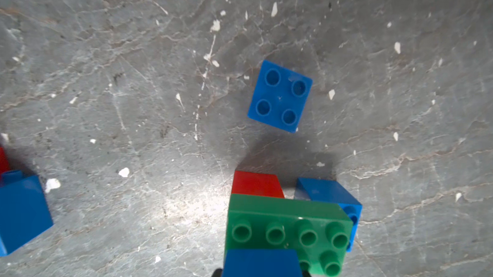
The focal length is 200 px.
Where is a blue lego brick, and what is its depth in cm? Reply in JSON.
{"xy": [283, 88], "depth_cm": 12.1}
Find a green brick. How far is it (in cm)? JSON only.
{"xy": [307, 226], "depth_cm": 9.9}
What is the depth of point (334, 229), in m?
0.100
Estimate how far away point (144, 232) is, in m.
0.161
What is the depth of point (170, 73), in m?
0.132
